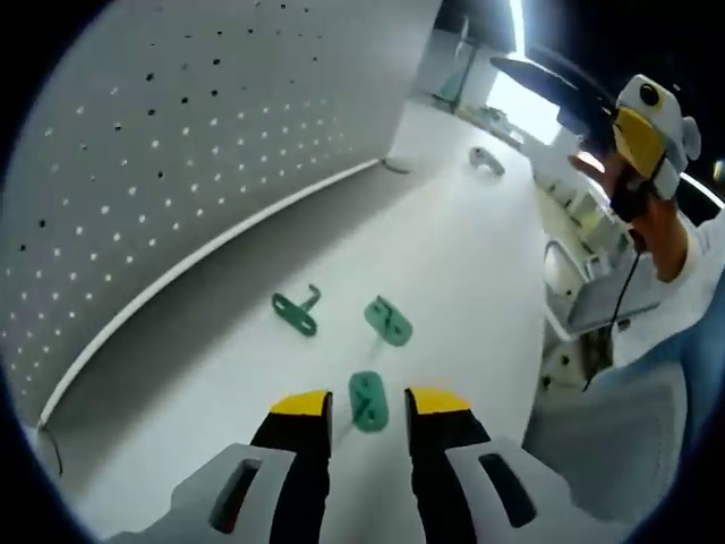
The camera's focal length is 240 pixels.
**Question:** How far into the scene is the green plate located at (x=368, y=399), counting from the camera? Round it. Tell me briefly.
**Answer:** Looking through the camera, the green plate located at (x=368, y=399) is about 16 cm away.

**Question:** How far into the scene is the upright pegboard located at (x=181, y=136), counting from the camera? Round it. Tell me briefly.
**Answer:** Looking through the camera, the upright pegboard located at (x=181, y=136) is about 11 cm away.

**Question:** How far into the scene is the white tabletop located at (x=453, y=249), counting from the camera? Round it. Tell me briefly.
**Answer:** Looking through the camera, the white tabletop located at (x=453, y=249) is about 30 cm away.

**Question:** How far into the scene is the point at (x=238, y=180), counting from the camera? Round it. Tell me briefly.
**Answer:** Looking through the camera, the point at (x=238, y=180) is about 19 cm away.

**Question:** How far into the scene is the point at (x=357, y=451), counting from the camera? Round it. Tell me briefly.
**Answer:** Looking through the camera, the point at (x=357, y=451) is about 14 cm away.

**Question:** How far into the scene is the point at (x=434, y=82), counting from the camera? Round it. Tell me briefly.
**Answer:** Looking through the camera, the point at (x=434, y=82) is about 322 cm away.

